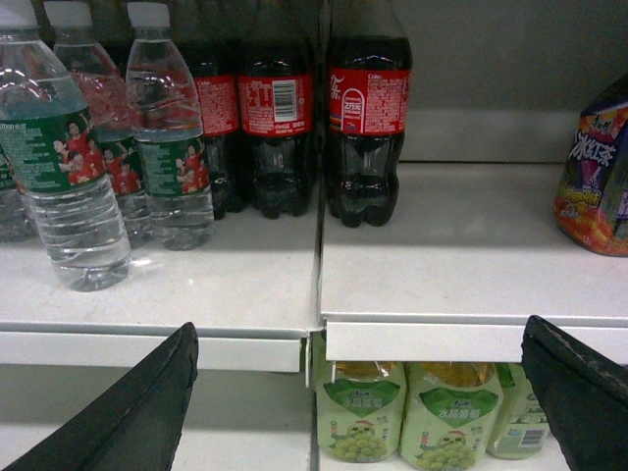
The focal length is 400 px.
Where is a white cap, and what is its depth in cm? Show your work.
Location: (142, 19)
Opposite edges: (129, 15), (169, 15)
Apparent size = 169 − 129 = 40 px
Real size ≈ 3.0 cm
Depth = focal length × real size / apparent size = 400 × 3.0 / 40 = 30.0 cm
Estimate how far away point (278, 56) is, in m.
0.382
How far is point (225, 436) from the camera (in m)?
0.509
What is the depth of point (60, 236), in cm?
31.6
